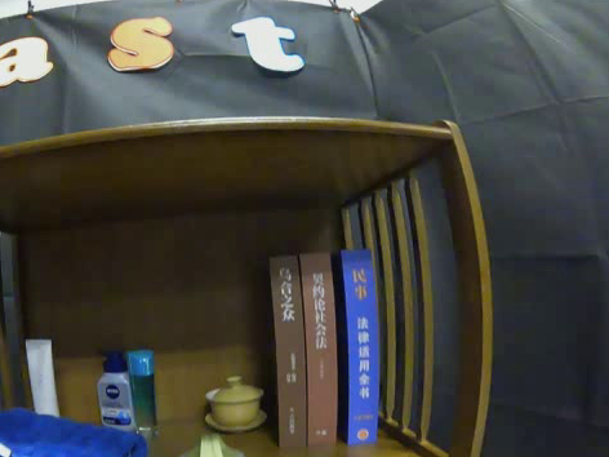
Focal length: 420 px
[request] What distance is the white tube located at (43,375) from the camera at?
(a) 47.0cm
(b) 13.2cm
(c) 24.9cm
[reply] a
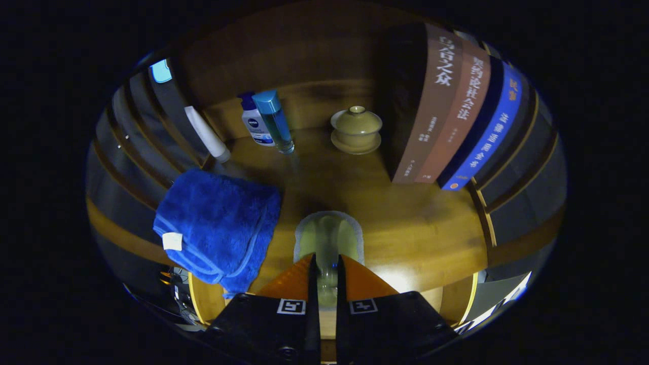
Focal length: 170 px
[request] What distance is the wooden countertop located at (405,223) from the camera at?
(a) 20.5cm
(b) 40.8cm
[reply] a
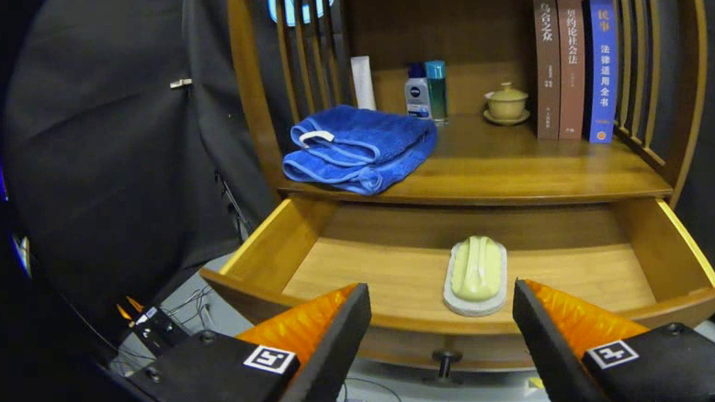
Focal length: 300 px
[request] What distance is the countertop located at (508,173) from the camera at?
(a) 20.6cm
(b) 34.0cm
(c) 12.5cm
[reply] b
